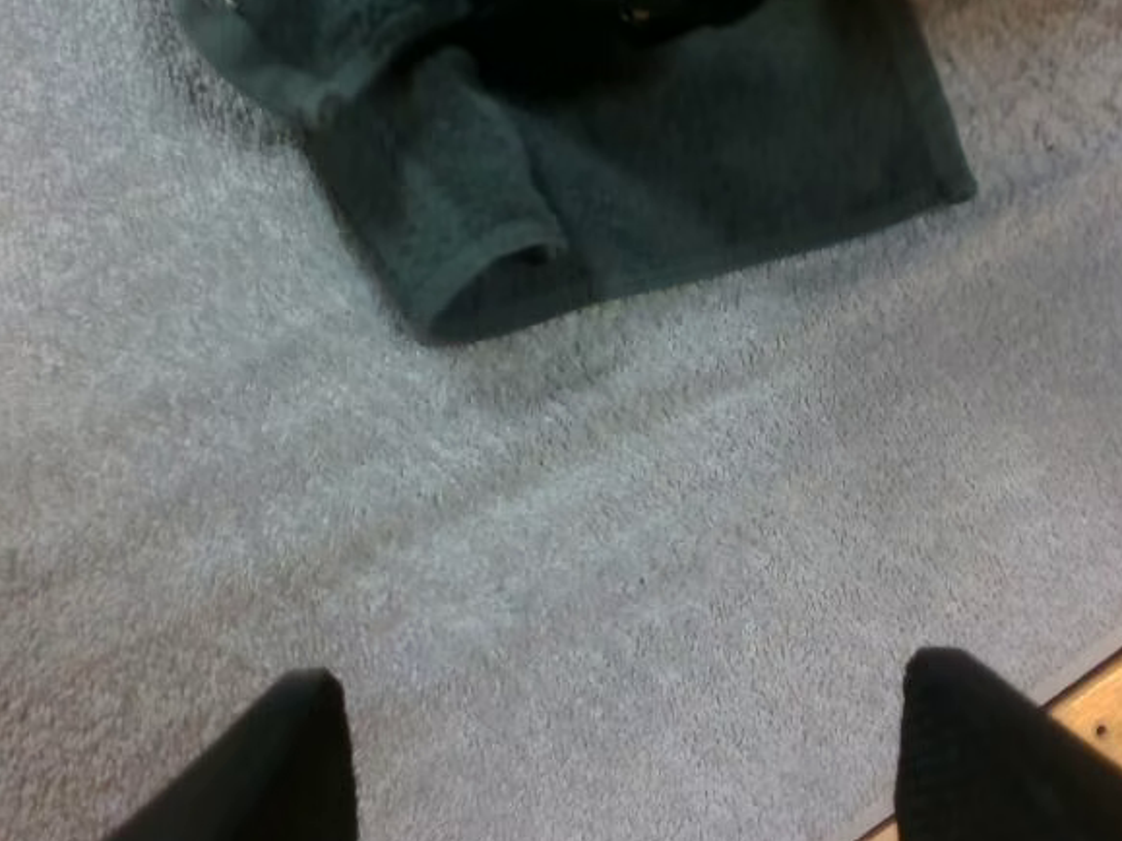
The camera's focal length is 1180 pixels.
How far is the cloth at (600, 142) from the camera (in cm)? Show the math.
True size ≈ 21.0 cm
Edge pixels: (310, 138), (959, 149)
Size in pixels = sqrt((959 - 310)^2 + (149 - 138)^2) = 649 px
Depth = focal length * true size / size in pixels = 1180 * 21.0 / 649 = 38.2 cm
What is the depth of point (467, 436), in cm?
34.4
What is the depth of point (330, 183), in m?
0.347
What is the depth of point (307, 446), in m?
0.334
